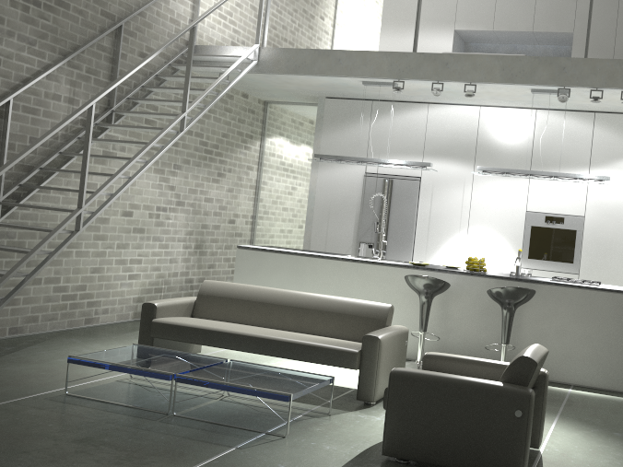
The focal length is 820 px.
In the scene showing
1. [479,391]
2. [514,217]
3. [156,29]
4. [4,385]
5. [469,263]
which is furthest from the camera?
[514,217]

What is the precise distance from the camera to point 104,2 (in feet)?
27.5

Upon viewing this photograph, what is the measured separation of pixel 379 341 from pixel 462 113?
16.0 feet

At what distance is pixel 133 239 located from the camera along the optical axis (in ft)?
30.5

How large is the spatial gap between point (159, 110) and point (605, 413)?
5.83 metres

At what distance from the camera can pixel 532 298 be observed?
7977 millimetres

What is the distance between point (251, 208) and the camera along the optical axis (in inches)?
469

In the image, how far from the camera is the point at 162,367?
5642mm

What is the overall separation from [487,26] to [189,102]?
568 centimetres

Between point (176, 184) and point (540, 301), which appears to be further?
point (176, 184)

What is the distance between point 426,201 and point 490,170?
5.41ft

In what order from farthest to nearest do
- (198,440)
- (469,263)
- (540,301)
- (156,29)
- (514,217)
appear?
(514,217), (156,29), (469,263), (540,301), (198,440)

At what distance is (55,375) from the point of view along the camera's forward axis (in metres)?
6.30

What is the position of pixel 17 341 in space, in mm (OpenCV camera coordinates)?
(-2624, 962, 7562)

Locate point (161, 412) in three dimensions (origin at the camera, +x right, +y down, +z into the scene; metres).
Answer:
(-0.97, 1.16, 5.44)

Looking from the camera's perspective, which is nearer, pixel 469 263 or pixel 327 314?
pixel 327 314

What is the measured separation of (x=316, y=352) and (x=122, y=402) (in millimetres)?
1468

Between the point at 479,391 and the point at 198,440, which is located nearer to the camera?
the point at 479,391

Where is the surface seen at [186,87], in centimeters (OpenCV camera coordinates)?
(-125, -147, 829)

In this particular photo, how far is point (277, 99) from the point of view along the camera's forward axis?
38.4 feet

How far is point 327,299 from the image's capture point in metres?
7.03

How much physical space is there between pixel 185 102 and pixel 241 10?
10.6 ft

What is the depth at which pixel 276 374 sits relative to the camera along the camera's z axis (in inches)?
226
